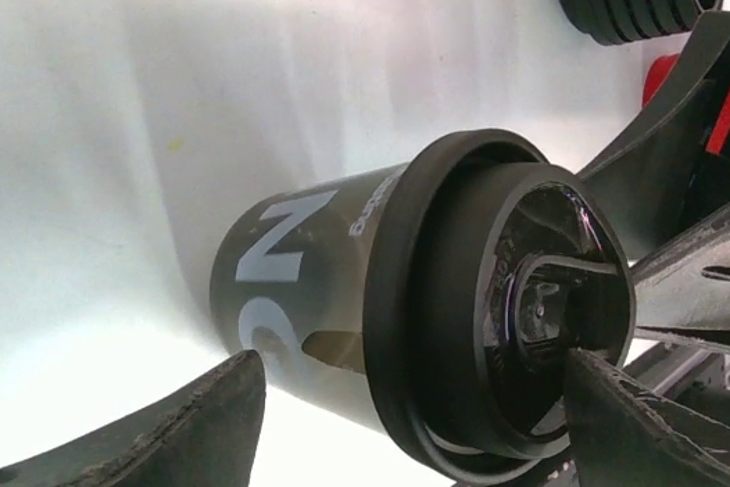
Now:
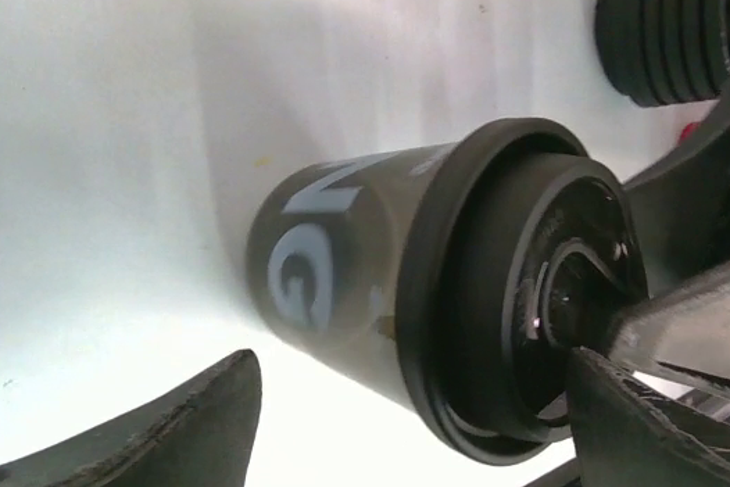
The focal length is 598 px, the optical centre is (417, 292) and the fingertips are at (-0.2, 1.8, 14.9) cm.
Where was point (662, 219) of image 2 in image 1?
[636, 191]
